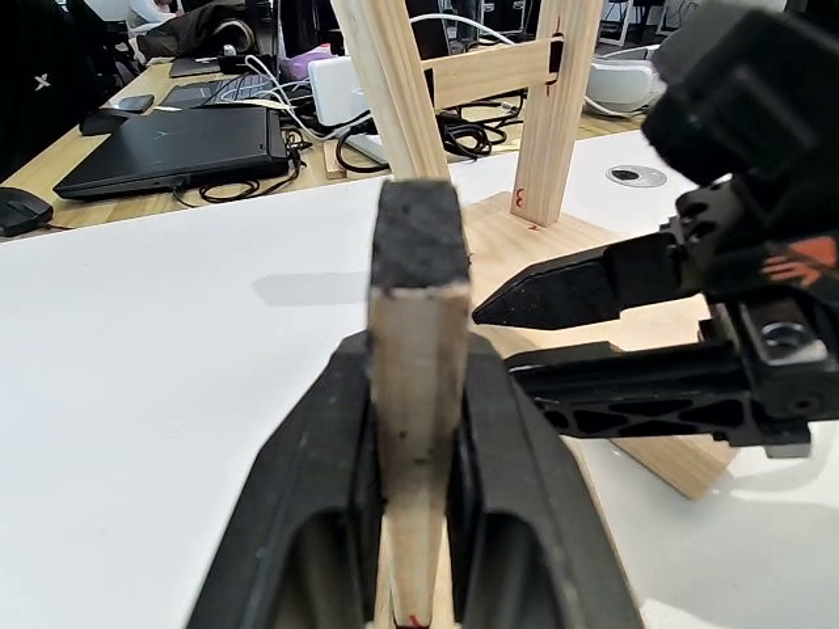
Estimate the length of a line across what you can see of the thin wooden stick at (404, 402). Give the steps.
Actual size ~ 1.3 cm
Edge pixels: (372, 401), (460, 406)
Apparent size = sqrt((460 - 372)**2 + (406 - 401)**2) = 88 px
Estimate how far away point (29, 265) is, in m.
0.35
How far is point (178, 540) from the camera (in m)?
0.17
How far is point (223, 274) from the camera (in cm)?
32.1
